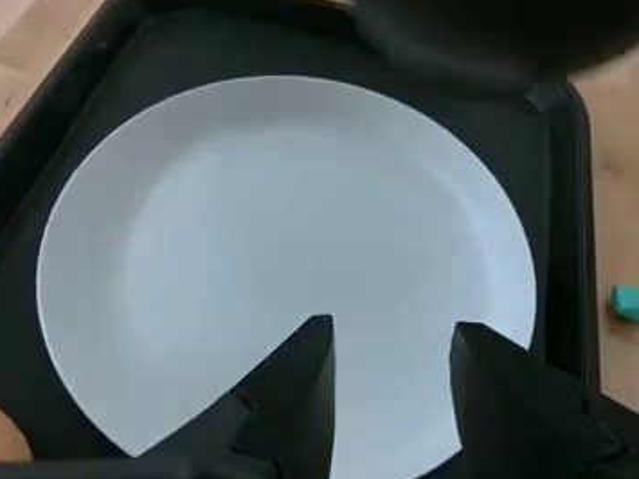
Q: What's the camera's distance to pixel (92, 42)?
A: 0.403 m
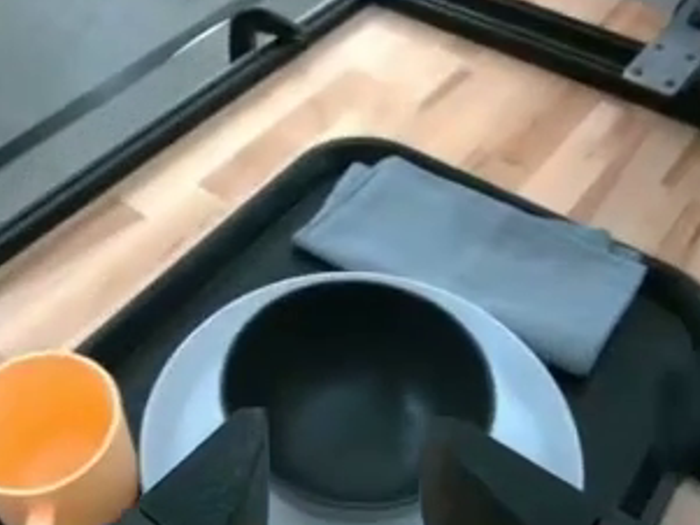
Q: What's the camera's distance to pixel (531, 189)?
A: 0.655 m
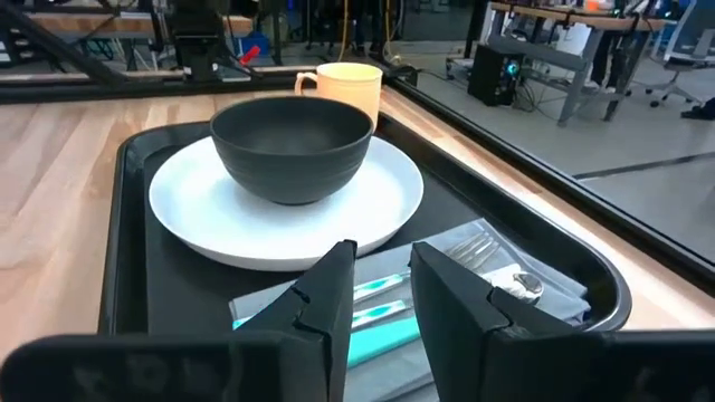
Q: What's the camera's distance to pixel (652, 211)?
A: 2.026 m
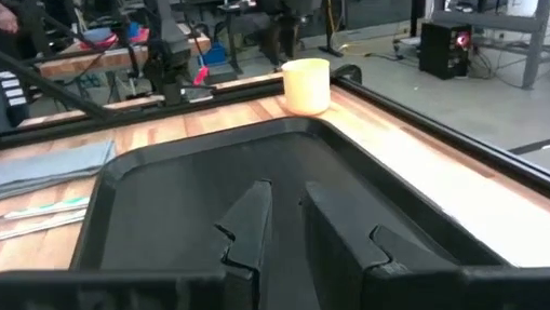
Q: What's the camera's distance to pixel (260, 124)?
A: 0.591 m
